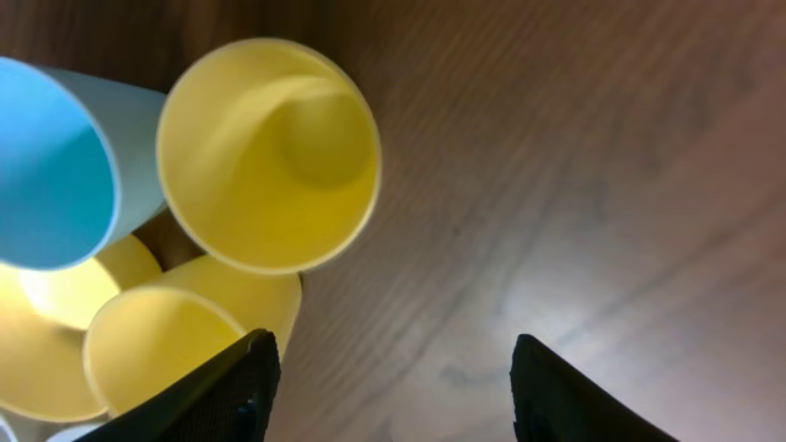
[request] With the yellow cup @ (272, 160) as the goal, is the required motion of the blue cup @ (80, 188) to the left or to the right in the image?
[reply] right
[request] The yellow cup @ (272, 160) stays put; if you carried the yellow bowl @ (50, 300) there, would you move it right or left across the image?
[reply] right
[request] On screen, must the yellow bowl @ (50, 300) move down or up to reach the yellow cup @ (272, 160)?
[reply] up
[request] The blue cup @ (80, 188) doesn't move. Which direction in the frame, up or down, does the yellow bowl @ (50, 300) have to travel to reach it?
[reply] up
